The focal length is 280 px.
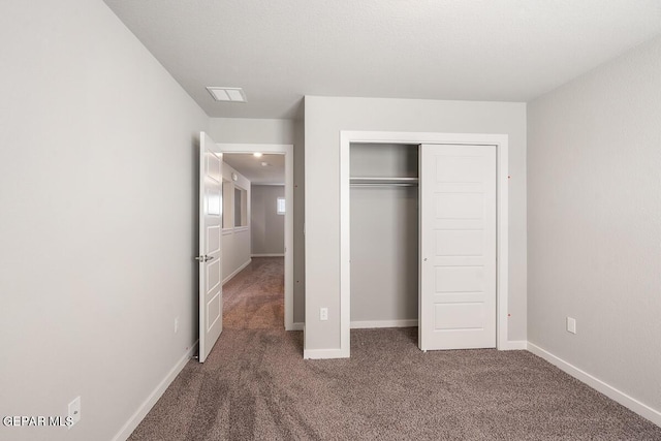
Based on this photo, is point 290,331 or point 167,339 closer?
point 167,339

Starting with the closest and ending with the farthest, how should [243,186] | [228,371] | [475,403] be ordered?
[475,403] → [228,371] → [243,186]

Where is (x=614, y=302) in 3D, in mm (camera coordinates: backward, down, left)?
(-2070, 593, -2061)

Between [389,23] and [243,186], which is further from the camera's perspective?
[243,186]

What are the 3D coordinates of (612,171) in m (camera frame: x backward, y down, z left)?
(-2.08, -0.35, -2.06)

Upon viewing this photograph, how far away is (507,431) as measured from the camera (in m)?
1.75

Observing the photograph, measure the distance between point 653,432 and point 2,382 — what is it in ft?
10.8

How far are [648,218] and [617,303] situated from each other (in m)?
0.63

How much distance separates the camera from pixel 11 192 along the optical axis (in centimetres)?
102

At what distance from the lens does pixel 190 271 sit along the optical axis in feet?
8.90

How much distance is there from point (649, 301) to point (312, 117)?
2845 millimetres

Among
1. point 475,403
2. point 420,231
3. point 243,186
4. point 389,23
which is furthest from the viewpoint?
point 243,186

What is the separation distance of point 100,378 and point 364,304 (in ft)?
8.34

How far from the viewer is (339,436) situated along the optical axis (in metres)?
1.70

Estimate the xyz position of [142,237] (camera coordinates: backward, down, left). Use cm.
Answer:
(-189, 11, 125)

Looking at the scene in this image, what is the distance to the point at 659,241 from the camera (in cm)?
181

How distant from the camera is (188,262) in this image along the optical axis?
266cm

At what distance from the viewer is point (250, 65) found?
7.04 feet

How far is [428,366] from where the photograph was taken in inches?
99.8

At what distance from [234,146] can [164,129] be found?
110cm

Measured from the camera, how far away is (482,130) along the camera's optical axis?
2861mm

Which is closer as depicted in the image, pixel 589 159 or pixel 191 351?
pixel 589 159

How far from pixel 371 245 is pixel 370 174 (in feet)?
2.83
